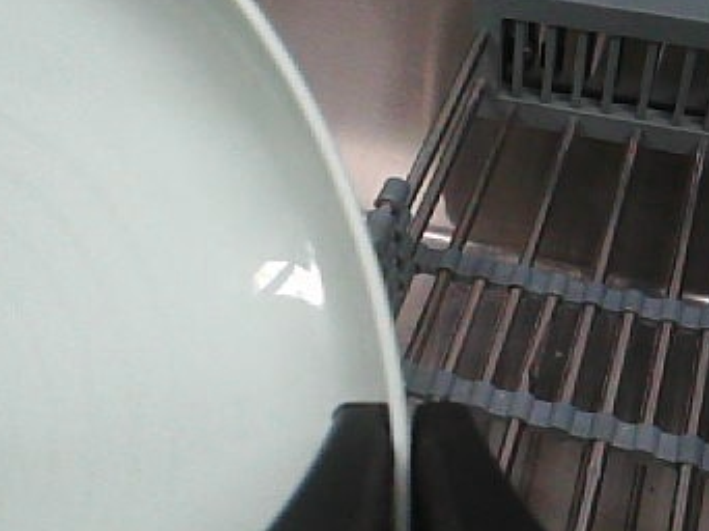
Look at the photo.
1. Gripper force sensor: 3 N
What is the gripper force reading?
The gripper force reading is 3 N.
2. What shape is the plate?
Round, with a curved rim.
3. The plate located at (13, 276) is less than 26 cm from camera, true? Reply YES or NO.
YES
4. How far off is pixel (208, 496) from whoever took this picture?
approximately 15.1 cm
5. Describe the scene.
A large, pale, glossy plate fills the left side of the view, with its rim near the dark gripper fingers at the bottom. To the right is a grey rack with metal bars and a slotted holder at the top. A shiny metallic surface is visible behind and beneath the rack.
6. which is nearer, the rack located at (633, 293) or pixel (372, 7)
the rack located at (633, 293)
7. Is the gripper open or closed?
The gripper looks nearly closed, with its fingers on either side of the plate's rim.
